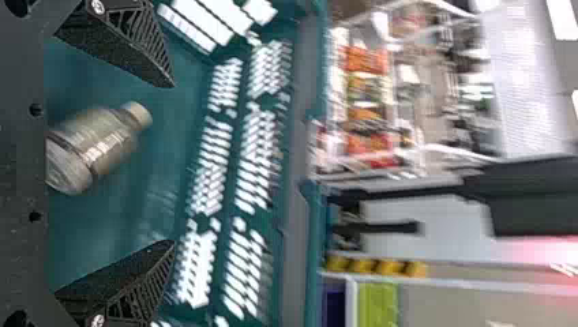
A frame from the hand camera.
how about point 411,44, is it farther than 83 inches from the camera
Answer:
No.
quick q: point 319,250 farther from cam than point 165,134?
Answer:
No.
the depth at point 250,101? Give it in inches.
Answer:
17.5
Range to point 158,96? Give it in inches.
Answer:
18.1
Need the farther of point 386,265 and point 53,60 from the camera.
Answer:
point 386,265
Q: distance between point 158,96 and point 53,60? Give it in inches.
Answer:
5.2
